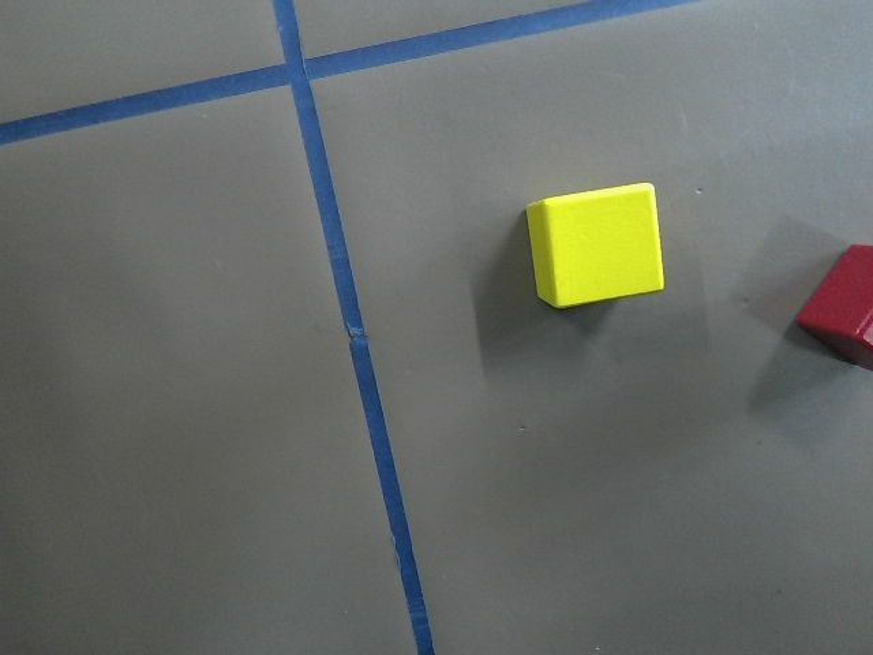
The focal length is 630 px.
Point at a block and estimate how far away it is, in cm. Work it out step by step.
Pixel: (595, 239)
Edge pixels: (587, 191), (604, 299)
Apparent size = sqrt((604 - 587)**2 + (299 - 191)**2) = 109 px
Physical size ~ 4.8 cm
Depth = focal length * physical size / apparent size = 630 * 4.8 / 109 = 27.7 cm
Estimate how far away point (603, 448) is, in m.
0.345
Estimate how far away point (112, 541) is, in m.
0.344
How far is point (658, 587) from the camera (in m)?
0.358
